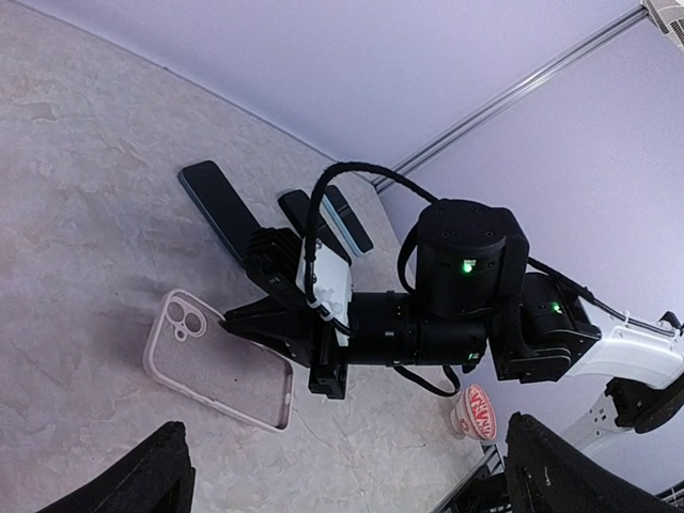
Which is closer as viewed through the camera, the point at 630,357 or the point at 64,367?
the point at 64,367

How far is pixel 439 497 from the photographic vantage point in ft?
1.58

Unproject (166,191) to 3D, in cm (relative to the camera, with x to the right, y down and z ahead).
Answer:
(-19.7, -7.3, 38.5)

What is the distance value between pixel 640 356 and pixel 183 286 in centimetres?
42.9

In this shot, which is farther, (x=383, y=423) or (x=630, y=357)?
(x=383, y=423)

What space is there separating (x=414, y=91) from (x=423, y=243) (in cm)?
66.2

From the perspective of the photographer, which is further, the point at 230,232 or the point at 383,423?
the point at 383,423

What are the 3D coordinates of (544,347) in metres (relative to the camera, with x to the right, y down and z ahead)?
(0.146, 0.066, 0.243)

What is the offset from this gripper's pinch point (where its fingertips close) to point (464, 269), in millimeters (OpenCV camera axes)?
(70, -43, 122)

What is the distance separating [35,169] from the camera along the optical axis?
0.26 metres

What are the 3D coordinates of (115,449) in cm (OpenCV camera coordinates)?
(-16.3, 13.8, 21.2)

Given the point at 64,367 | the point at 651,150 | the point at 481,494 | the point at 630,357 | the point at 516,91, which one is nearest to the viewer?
the point at 64,367

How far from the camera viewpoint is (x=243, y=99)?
2.126 ft

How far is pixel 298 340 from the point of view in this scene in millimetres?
267

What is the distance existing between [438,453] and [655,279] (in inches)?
22.62

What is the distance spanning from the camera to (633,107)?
0.67 meters

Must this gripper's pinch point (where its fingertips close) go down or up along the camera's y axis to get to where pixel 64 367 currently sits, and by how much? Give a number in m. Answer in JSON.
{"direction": "down", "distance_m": 0.029}

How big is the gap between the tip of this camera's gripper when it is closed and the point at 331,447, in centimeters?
33.2

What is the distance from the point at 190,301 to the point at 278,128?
0.55 m

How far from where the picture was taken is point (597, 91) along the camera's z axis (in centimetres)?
72.5

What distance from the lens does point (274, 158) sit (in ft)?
2.04

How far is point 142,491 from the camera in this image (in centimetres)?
6.7

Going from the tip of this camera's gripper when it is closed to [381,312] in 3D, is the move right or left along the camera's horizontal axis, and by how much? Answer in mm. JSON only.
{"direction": "right", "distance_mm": 26}

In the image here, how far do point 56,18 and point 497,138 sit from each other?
3.134 ft

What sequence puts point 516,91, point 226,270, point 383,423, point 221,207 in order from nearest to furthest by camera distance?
point 226,270
point 221,207
point 383,423
point 516,91

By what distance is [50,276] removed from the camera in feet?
0.77

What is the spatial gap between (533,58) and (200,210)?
2.783 ft
